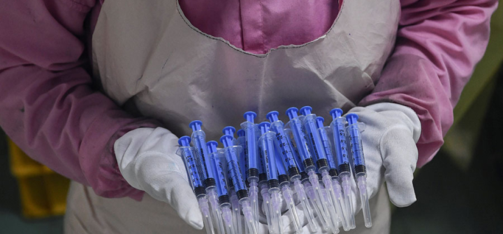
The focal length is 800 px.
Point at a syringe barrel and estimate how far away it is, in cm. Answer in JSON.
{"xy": [251, 144], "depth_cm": 82.6}
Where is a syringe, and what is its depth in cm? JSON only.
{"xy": [342, 164], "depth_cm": 82.0}
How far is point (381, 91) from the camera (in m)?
0.897
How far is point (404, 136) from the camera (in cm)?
82.8
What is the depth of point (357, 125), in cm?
84.5
